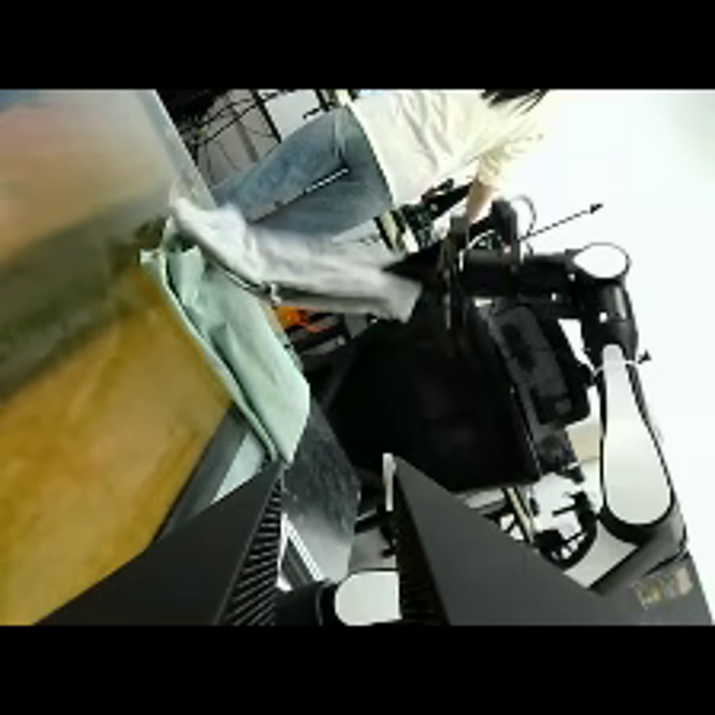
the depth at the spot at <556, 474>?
The estimated depth of the spot at <556, 474> from the camera is 3676 millimetres.
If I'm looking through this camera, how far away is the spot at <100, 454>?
Measured from the camera, the spot at <100, 454> is 667 millimetres away.
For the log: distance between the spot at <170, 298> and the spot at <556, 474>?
The spot at <556, 474> lies at a distance from the spot at <170, 298> of about 3122 millimetres.
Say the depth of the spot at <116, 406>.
The distance from the camera to the spot at <116, 406> is 717 millimetres.
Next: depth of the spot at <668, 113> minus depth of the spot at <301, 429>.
Measured from the camera, the spot at <668, 113> sits behind the spot at <301, 429> by 3125 millimetres.
